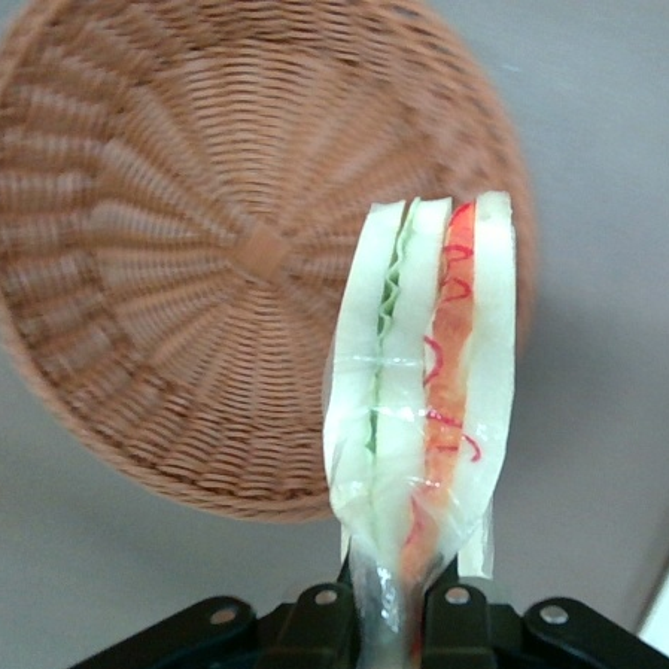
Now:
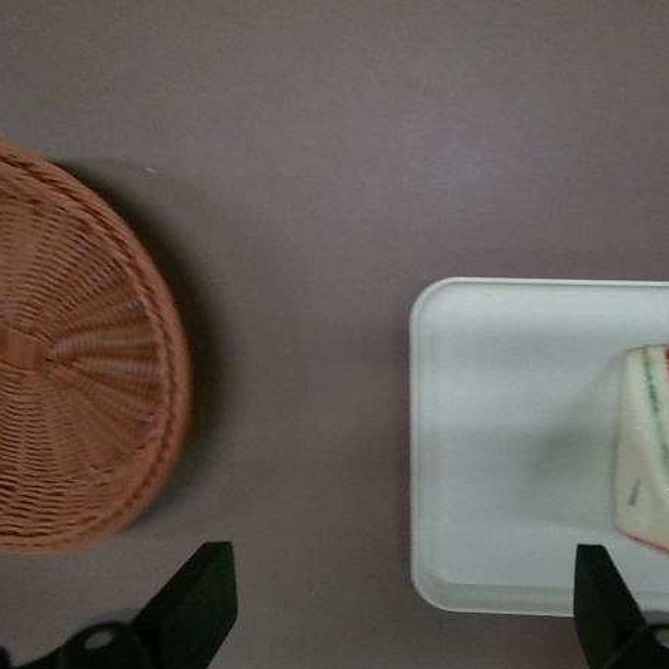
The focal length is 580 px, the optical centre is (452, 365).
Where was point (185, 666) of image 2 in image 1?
on the gripper
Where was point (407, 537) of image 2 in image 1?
[651, 591]
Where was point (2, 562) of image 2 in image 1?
[138, 495]
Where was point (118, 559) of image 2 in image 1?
[285, 529]
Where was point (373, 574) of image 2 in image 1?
hidden
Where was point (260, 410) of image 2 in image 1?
[535, 405]
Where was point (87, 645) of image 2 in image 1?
on the gripper
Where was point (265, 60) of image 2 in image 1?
out of view
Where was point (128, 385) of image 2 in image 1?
hidden
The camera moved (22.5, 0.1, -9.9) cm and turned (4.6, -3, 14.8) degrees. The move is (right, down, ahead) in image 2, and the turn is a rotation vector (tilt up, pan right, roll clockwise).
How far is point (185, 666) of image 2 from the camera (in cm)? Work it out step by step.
In image 1: it moves with the camera, so can't triangulate
Depth ~ 12.0 cm
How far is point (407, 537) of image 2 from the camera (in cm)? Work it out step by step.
In image 1: (651, 591)
Lens distortion: small
With the camera's turn undone = (651, 591) rotated by (-4.6, 3, -14.8) degrees = (753, 585)
Parallax in x = 753 - 407 = 346 px
Pixels from centre = 753 - 452 = 301 px
Depth = (focal length * move right - pixels from centre * move ahead) / parallax = (580 * 22.5 - 301 * (-9.9)) / 346 = (13050 - (-2979.9)) / 346 = 16029.9 / 346 = 46.3 cm
